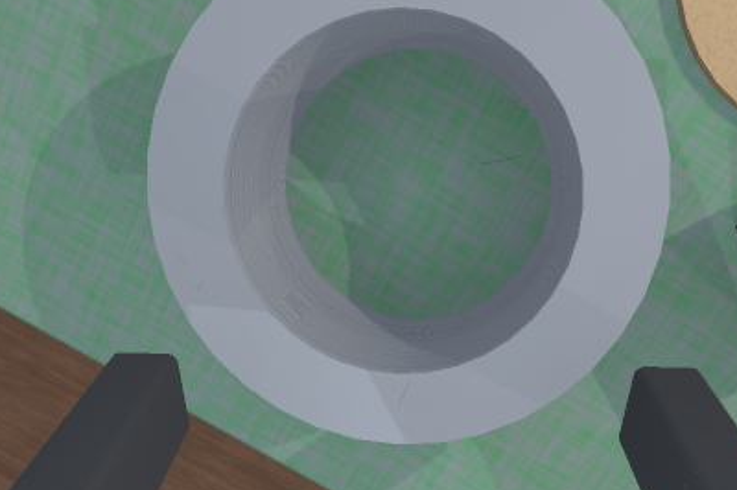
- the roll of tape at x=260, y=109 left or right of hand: Left.
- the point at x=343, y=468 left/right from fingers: Left by 0.8 inches.
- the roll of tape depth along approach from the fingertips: 1.3 inches.
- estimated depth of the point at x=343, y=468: 7.8 inches.
